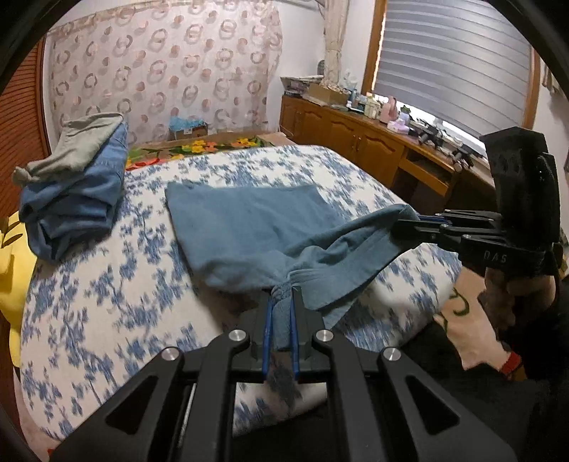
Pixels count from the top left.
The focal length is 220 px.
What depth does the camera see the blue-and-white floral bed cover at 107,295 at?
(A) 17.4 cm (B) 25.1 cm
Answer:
A
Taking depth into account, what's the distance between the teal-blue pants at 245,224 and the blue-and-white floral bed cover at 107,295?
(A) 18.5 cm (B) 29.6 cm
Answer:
A
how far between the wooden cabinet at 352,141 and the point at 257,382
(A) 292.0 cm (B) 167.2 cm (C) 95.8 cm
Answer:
B
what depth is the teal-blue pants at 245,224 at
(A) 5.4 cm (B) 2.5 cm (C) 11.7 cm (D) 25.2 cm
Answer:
D
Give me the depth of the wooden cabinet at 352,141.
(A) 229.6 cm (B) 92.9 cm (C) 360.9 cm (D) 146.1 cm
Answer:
D
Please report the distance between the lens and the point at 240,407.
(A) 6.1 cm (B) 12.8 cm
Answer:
B
